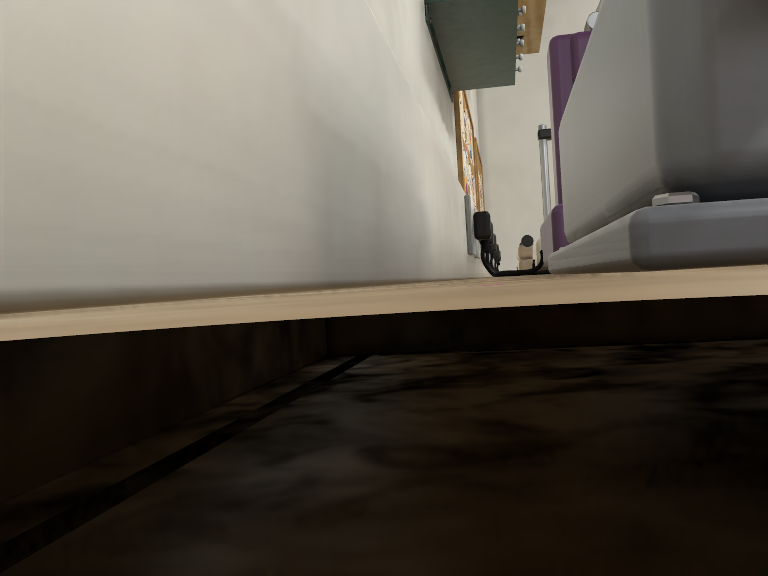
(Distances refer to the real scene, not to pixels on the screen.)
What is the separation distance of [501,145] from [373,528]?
12.552 ft

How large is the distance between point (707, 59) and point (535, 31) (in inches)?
97.37

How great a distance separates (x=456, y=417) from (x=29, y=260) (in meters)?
0.126

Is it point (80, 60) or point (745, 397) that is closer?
point (80, 60)

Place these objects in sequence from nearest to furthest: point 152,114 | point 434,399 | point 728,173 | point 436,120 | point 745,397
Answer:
point 152,114 → point 728,173 → point 745,397 → point 434,399 → point 436,120

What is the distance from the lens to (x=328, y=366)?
1.062ft

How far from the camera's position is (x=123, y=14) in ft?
0.342

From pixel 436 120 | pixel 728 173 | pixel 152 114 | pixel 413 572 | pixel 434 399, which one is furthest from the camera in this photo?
pixel 436 120

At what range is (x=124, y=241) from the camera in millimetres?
101

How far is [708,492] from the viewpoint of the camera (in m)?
0.113

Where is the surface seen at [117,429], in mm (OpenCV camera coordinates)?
(-64, 34, 171)

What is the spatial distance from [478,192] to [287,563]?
9.452 ft

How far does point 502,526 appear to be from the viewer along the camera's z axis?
10.3 centimetres

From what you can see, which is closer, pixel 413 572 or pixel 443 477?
pixel 413 572

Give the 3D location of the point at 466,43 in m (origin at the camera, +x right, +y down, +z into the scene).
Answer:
(0.157, -0.465, 1.360)

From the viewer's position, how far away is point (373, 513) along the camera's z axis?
112 mm

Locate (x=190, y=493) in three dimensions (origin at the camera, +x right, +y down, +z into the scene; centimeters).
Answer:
(-3.5, 3.7, 13.0)

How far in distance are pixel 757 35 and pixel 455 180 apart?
2.216 ft

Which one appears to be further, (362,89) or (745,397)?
(362,89)

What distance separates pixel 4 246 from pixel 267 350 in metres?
0.205

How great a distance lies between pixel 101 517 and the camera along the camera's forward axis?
0.389 feet

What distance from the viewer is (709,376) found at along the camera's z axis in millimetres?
229

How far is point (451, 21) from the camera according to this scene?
123.9cm
